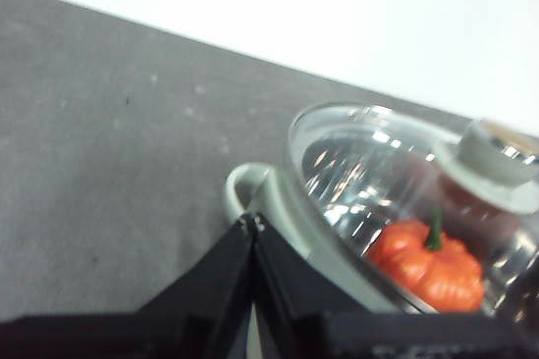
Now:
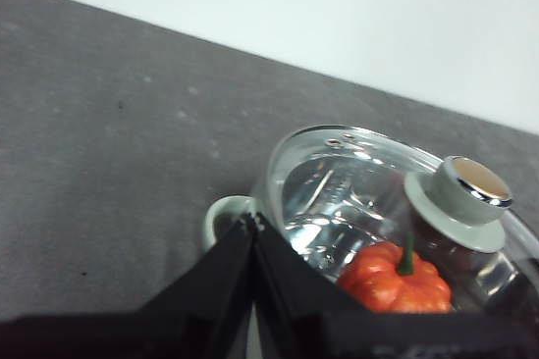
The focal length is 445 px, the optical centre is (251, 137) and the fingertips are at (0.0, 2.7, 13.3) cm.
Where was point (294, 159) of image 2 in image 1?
[310, 136]
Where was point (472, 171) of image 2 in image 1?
[503, 130]
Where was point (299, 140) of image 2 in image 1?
[315, 118]
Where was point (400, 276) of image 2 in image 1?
[428, 251]
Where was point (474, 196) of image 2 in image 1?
[506, 155]
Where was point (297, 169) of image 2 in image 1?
[315, 145]
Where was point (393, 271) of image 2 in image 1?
[421, 247]
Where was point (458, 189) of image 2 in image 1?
[490, 150]
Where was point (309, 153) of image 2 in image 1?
[325, 132]
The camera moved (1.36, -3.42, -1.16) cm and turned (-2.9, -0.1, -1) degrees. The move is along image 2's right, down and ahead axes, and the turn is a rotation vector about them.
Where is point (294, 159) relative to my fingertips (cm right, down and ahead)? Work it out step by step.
Match in image 1: (310, 136)
Lens distortion: small
With the camera's turn undone = (310, 136) rotated by (2.9, 0.1, 1) degrees = (311, 114)
Parallax in y = 114 - 159 = -45 px
Pixels from centre = 114 - 137 = -23 px
Depth = (focal length * move down - pixels from centre * move ahead) / parallax = (445 * (-3.42) - (-23) * (-1.16)) / (-45) = (-1521.9 - 26.68) / (-45) = -1548.58 / (-45) = 34.4 cm
Right of the camera = (x - centre x) * depth / focal length = (294 - 251) * 34.4 / 445 = 3.3 cm
Down from the camera = (y - centre y) * depth / focal length = (159 - 137) * 34.4 / 445 = 1.7 cm
Offset = (right, down, depth) - fingertips = (3.3, 1.7, 34.4) - (0.0, 2.7, 13.3) = (3.3, -1.0, 21.1) cm
Between the fingers? no
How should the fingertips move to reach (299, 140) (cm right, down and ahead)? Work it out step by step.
Match in image 1: (315, 118)
Lens distortion: small
With the camera's turn undone = (315, 118) rotated by (2.9, 0.1, 1) degrees = (317, 96)
Parallax in y = 96 - 140 = -44 px
Pixels from centre = 96 - 137 = -41 px
Depth = (focal length * move down - pixels from centre * move ahead) / parallax = (445 * (-3.42) - (-41) * (-1.16)) / (-44) = (-1521.9 - 47.56) / (-44) = -1569.46 / (-44) = 35.7 cm
Right of the camera = (x - centre x) * depth / focal length = (299 - 251) * 35.7 / 445 = 3.9 cm
Down from the camera = (y - centre y) * depth / focal length = (140 - 137) * 35.7 / 445 = 0.2 cm
Offset = (right, down, depth) - fingertips = (3.9, 0.2, 35.7) - (0.0, 2.7, 13.3) = (3.9, -2.5, 22.4) cm
Between the fingers? no
